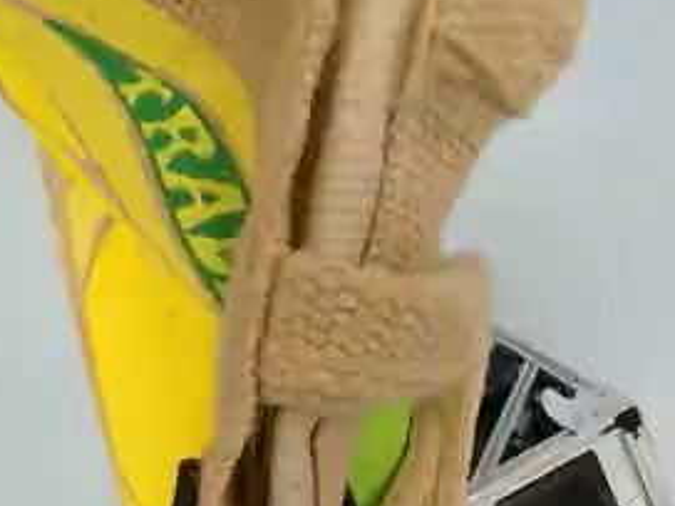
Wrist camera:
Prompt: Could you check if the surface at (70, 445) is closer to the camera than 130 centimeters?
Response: Yes

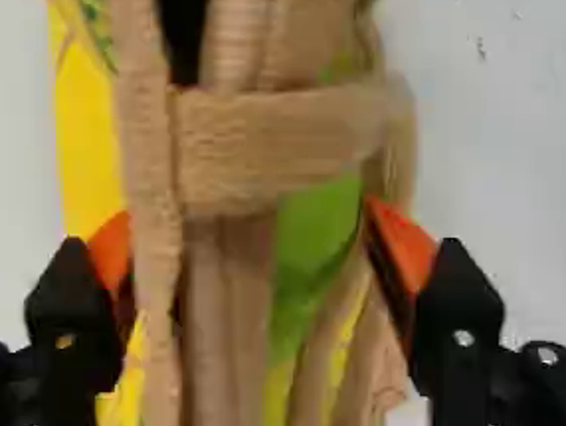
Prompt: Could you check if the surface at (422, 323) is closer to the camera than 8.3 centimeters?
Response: No

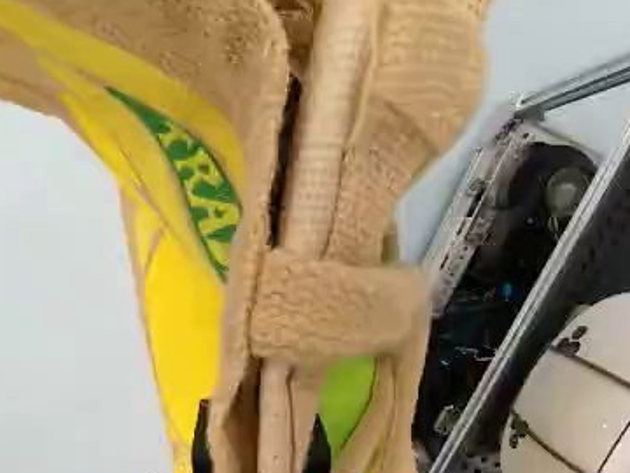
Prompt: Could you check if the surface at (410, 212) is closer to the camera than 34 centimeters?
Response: No

